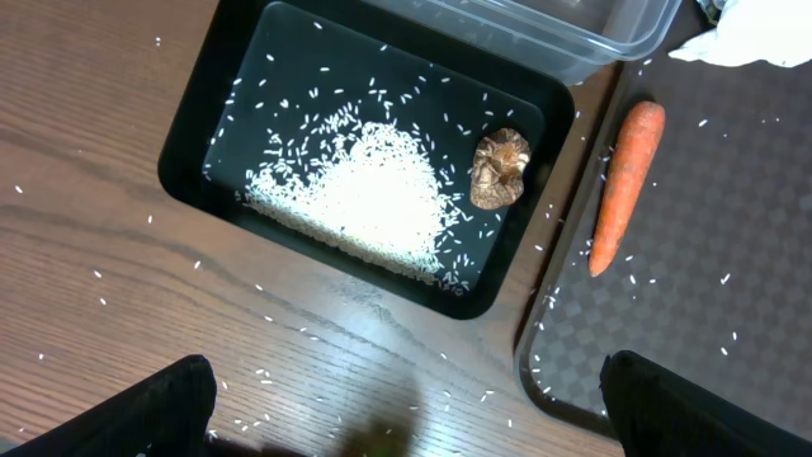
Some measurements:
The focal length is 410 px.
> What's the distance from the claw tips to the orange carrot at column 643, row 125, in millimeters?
about 289 mm
